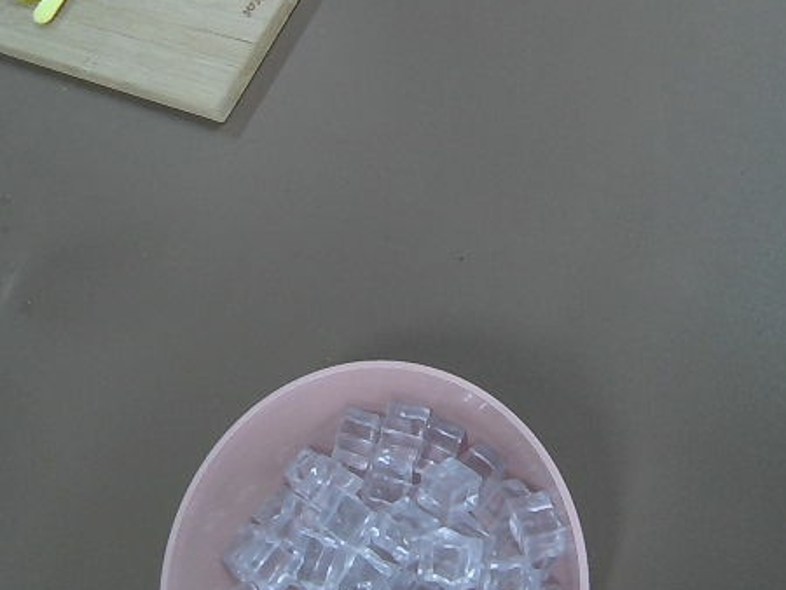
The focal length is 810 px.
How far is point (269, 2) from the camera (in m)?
0.631
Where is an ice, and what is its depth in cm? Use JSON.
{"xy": [448, 552], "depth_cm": 38.0}
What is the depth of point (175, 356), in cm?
55.1
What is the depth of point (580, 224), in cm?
49.6
